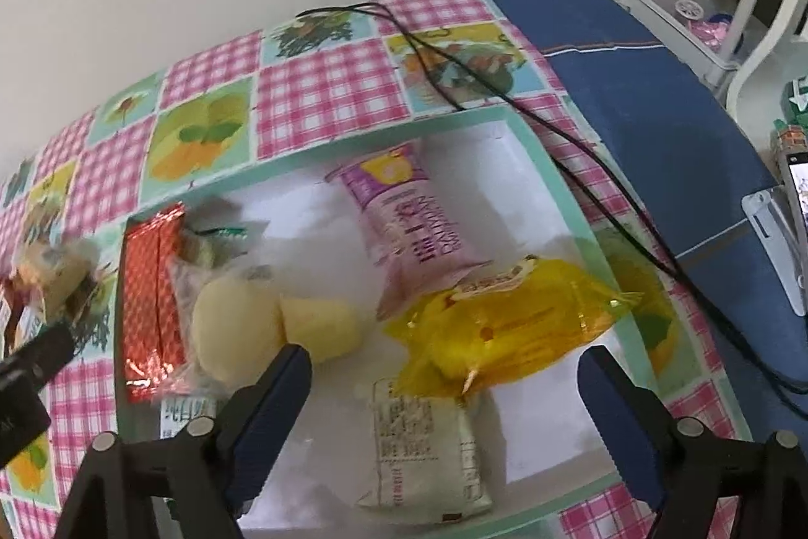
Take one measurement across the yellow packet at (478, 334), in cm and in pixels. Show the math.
True span ≈ 9.6 cm
Edge pixels: (403, 365), (605, 283)
Span in pixels = √((605 - 403)² + (365 - 283)²) = 218 px
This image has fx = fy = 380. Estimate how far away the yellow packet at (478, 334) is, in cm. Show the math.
Distance from the camera = focal length · true span / span in pixels = 380 · 9.6 / 218 = 16.7 cm
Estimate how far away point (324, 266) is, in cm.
21.8
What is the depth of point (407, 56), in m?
0.31
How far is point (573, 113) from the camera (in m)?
0.28
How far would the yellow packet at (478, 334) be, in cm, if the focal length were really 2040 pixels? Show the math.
Distance from the camera = focal length · true span / span in pixels = 2040 · 9.6 / 218 = 89.8 cm
